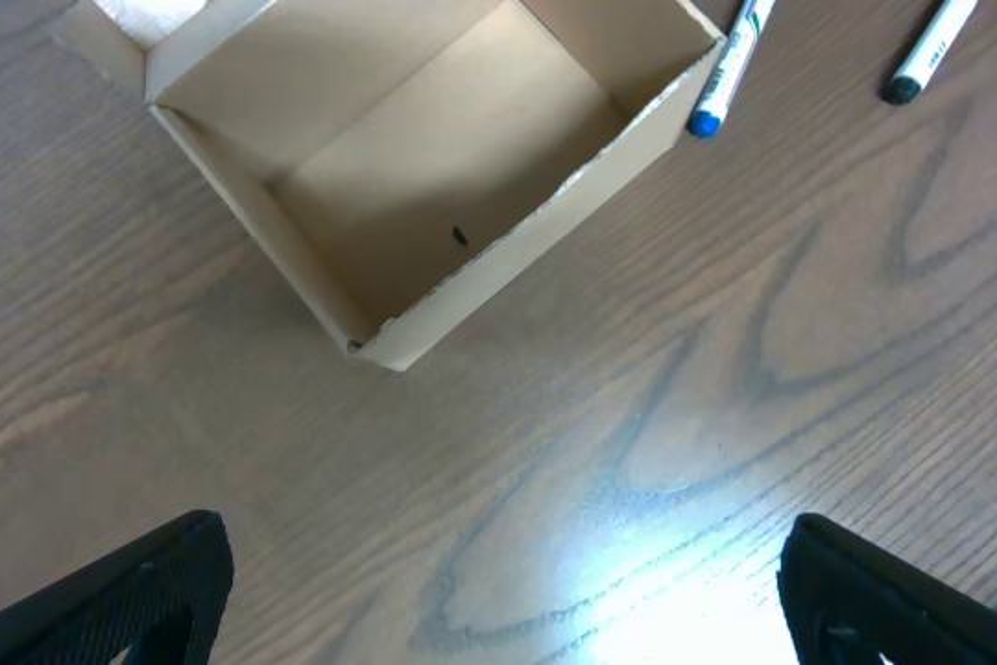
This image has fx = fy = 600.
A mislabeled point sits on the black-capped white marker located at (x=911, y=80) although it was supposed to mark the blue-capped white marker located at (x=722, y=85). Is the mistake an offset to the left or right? right
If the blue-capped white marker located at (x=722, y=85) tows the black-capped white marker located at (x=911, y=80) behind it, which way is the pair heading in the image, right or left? left
